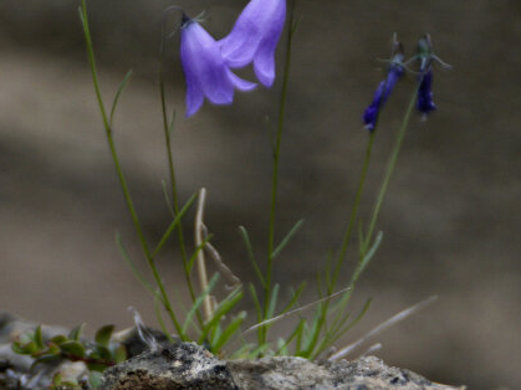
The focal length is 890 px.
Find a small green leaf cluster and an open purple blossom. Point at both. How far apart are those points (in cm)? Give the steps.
Small green leaf cluster: pixel (73, 352), depth ≈ 18.1 cm
Open purple blossom: pixel (260, 29), depth ≈ 16.8 cm
Offset across the image ≈ 7.3 cm
Depth offset = 18.1 - 16.8 = 1.3 cm
Straight-line distance = √(offset across the image² + depth offset²) = √(7.3² + 1.3²) = 7.4 cm
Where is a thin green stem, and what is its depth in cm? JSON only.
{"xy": [117, 163], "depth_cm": 17.3}
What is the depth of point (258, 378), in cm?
15.8
